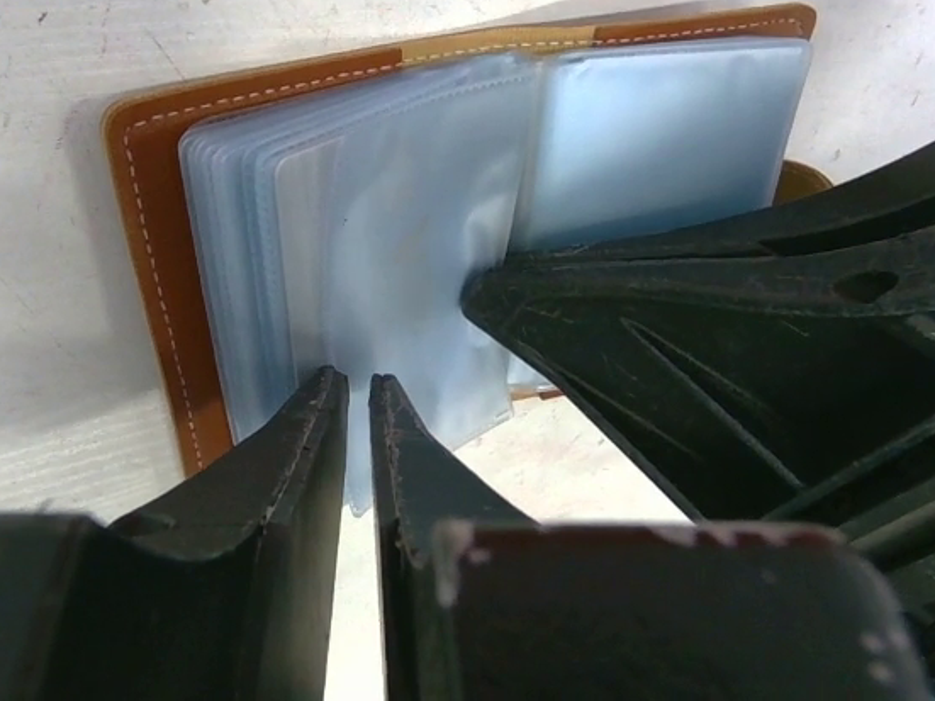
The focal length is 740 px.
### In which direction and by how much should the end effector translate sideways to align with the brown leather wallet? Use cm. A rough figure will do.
left 3 cm

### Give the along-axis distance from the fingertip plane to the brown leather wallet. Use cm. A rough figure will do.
2 cm

